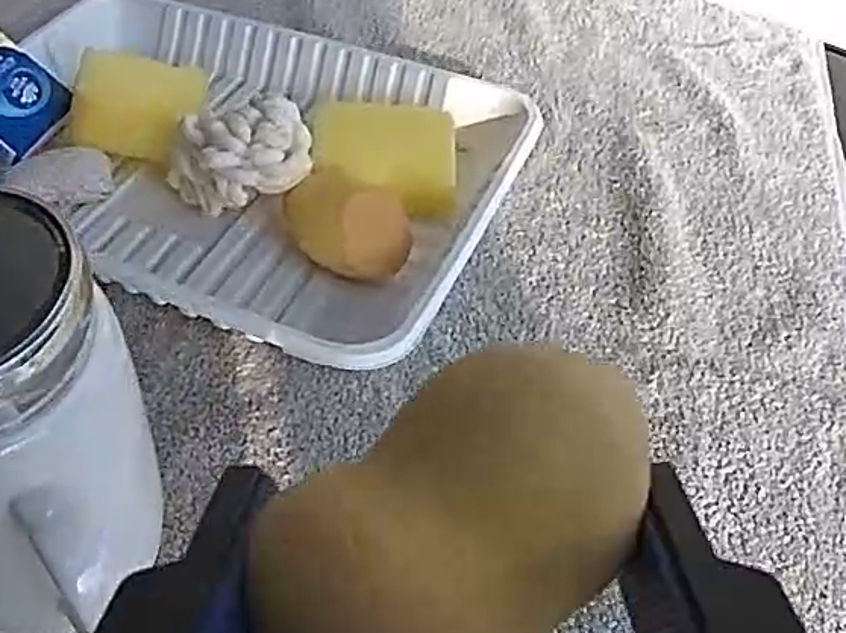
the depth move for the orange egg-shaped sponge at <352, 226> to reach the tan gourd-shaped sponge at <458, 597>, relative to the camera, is closer
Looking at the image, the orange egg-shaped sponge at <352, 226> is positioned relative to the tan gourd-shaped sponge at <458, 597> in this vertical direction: up.
